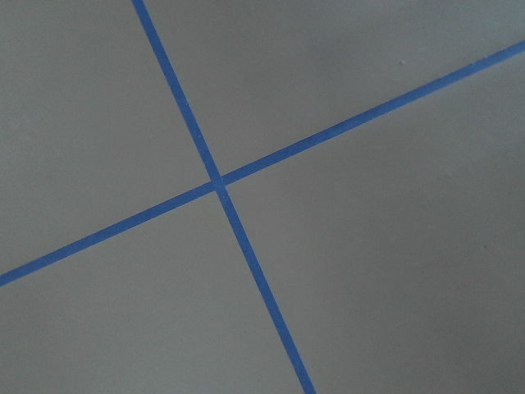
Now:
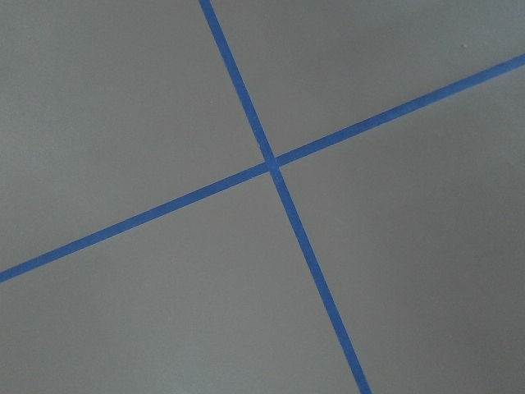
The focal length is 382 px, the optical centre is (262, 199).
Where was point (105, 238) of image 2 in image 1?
[46, 264]
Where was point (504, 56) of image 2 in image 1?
[441, 72]
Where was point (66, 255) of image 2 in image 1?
[6, 284]
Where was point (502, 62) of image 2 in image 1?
[439, 78]
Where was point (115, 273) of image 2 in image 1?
[58, 301]
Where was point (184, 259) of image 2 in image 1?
[130, 283]
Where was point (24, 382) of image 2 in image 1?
out of view
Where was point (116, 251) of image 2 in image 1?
[58, 278]
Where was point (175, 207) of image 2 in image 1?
[119, 230]
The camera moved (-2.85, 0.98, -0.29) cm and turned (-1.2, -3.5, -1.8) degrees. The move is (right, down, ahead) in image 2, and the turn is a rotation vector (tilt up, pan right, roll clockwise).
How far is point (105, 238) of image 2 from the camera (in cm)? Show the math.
In image 1: (46, 264)
Lens distortion: small
With the camera's turn undone = (46, 264) rotated by (1.2, 3.5, 1.8) degrees = (75, 248)
Shift in x = 75 - 105 = -30 px
Pixels from centre = 75 - 262 = -187 px
Depth = (focal length * move right - pixels from centre * move ahead) / shift = (382 * (-2.85) - (-187) * (-0.29)) / (-30) = (-1088.7 - 54.23) / (-30) = -1142.93 / (-30) = 38.1 cm
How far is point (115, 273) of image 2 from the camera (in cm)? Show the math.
In image 1: (58, 301)
Lens distortion: small
With the camera's turn undone = (58, 301) rotated by (1.2, 3.5, 1.8) degrees = (85, 284)
Shift in x = 85 - 115 = -30 px
Pixels from centre = 85 - 262 = -177 px
Depth = (focal length * move right - pixels from centre * move ahead) / shift = (382 * (-2.85) - (-177) * (-0.29)) / (-30) = (-1088.7 - 51.33) / (-30) = -1140.03 / (-30) = 38.0 cm
